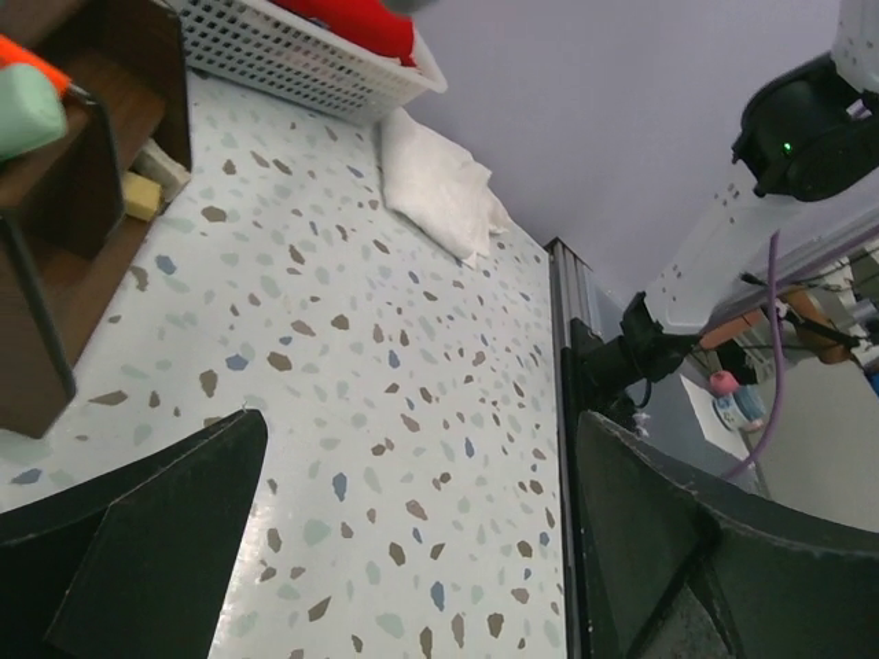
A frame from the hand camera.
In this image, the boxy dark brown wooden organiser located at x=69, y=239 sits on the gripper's left.
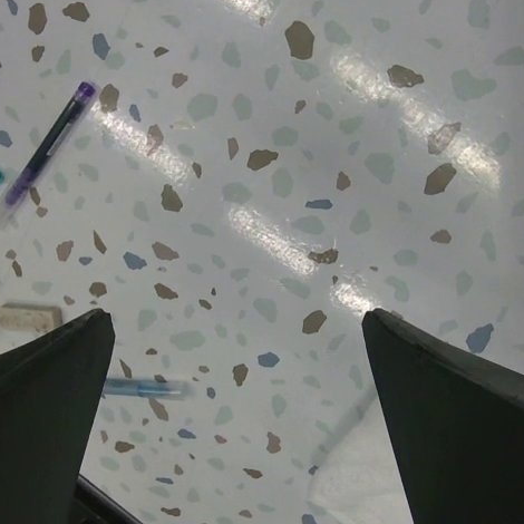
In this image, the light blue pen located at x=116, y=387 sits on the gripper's left.
